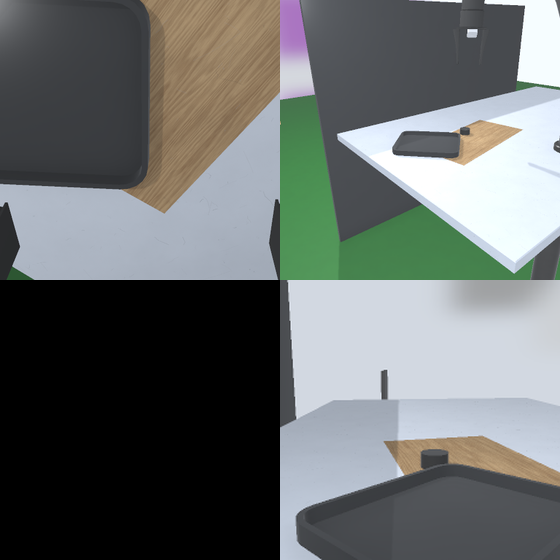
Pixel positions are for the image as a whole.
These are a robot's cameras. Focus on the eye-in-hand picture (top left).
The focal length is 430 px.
Prompt: What's the approach-axis offset to the tray from the fingertips? In centimetres, please. Round it.
Response: 28 cm forward.

Prompt: what's the side-to-side gap from the fingers to the tray
In centimetres, please. Round it.
Response: 11 cm to the left, roughly.

